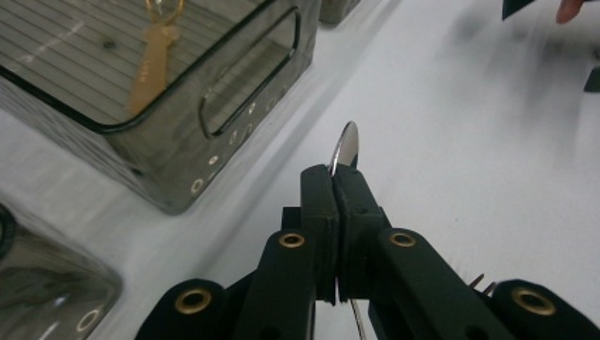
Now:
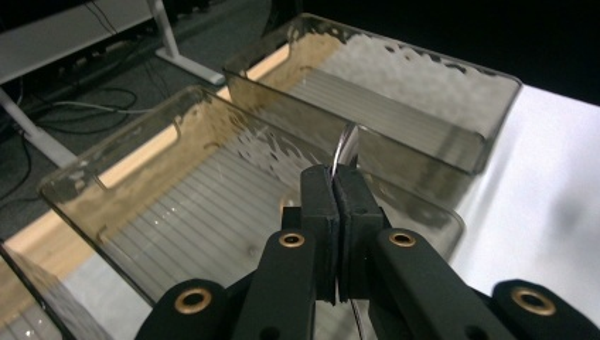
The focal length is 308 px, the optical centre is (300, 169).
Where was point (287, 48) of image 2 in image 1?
out of view
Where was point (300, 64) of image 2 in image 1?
out of view
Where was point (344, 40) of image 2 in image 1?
out of view
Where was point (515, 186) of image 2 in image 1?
[420, 0]
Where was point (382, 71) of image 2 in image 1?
out of view
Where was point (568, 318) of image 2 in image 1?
on the gripper
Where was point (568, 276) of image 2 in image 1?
[456, 70]
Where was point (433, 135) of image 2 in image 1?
out of view
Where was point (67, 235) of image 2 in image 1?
out of view
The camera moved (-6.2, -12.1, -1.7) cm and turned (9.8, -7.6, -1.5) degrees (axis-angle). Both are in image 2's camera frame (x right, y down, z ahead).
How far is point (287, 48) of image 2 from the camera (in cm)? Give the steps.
In image 1: out of view, so can't triangulate
Depth: about 39.1 cm
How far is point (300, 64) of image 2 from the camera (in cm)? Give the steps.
In image 1: out of view, so can't triangulate
Depth: about 42.6 cm
